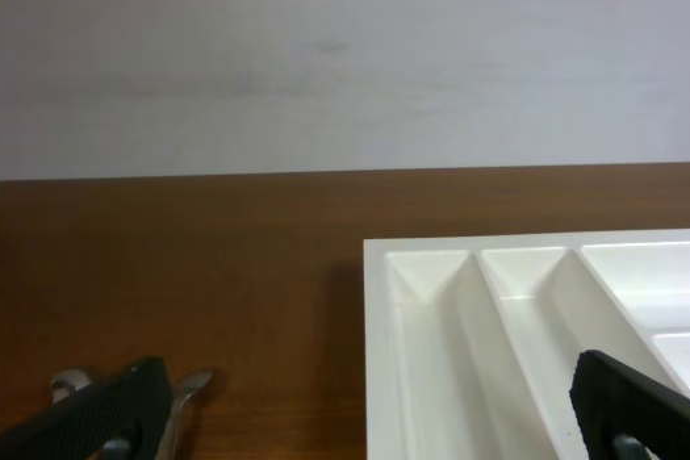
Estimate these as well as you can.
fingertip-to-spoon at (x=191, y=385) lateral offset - Left 5 inches
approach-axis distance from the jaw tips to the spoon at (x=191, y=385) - 6 inches
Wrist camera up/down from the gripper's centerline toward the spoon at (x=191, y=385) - Down
